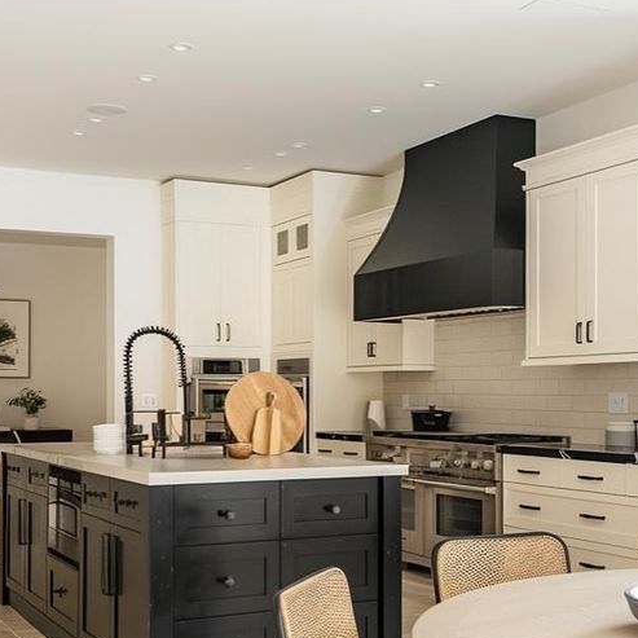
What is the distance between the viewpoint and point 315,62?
5000mm

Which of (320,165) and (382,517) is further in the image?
(320,165)

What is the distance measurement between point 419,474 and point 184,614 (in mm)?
2823

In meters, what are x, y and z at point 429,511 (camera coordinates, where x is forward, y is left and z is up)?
(5.93, -0.65, -1.14)

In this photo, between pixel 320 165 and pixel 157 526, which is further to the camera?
pixel 320 165

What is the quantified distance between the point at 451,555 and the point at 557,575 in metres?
0.26

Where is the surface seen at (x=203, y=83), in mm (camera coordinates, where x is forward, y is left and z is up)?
(5279, 597, 1211)

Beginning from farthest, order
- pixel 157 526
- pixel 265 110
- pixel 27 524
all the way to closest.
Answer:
pixel 265 110, pixel 27 524, pixel 157 526

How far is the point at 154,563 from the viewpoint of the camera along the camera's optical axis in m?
3.37

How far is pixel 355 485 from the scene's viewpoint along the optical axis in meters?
3.79

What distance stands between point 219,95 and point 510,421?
2.62 metres

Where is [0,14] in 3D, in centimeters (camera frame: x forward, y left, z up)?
(431, 135, 129)

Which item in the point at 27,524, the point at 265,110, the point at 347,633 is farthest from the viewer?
the point at 265,110

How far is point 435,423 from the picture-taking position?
21.9 feet

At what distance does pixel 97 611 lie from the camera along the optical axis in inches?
153

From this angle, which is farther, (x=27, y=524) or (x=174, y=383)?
(x=174, y=383)

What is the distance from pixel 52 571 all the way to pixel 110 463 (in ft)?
3.42

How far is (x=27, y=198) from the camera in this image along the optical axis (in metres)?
7.24

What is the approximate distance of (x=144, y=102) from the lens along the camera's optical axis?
5.59 meters

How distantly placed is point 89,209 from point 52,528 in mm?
3491

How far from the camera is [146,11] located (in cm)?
430

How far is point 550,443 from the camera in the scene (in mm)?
5632

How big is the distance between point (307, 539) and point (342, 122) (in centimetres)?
308
